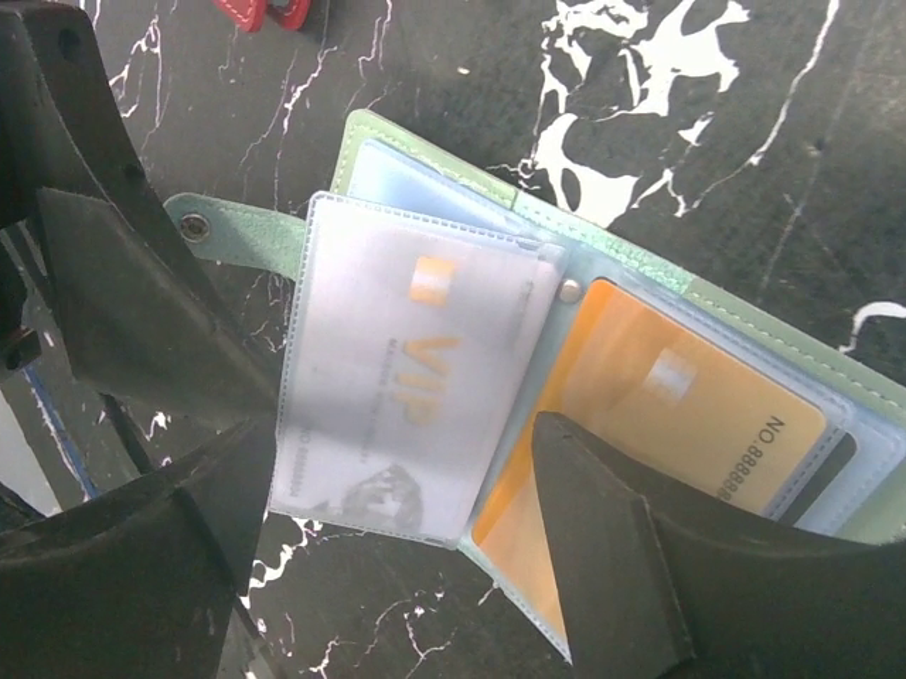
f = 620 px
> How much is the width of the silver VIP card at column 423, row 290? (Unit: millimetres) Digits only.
57
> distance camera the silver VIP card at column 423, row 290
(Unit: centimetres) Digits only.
14.1
